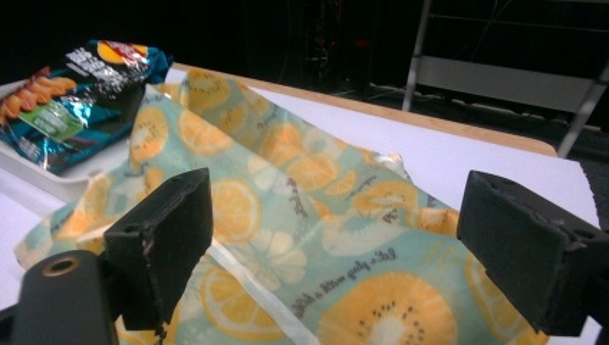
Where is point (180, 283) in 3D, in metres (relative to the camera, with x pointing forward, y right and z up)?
(0.078, -0.031, -0.028)

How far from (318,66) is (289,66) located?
339mm

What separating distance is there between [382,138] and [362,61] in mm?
1762

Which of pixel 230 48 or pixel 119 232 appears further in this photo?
pixel 230 48

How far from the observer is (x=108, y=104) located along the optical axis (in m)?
0.348

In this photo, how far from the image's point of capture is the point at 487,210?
0.085m

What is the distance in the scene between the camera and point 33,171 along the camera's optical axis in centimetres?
29.0

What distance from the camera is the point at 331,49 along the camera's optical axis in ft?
6.656

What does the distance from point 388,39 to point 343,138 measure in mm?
1699

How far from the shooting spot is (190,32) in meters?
1.508

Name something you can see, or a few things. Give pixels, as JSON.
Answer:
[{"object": "printed fabric", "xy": [309, 216]}]

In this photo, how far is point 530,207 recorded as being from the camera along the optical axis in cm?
7.3

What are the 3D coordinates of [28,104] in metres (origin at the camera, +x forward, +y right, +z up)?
(0.329, -0.293, 0.074)

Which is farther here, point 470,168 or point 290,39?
point 290,39

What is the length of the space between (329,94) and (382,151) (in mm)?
1835

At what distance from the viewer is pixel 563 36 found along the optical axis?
1.316m

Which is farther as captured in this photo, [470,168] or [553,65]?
[553,65]

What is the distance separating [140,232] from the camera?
0.208 ft
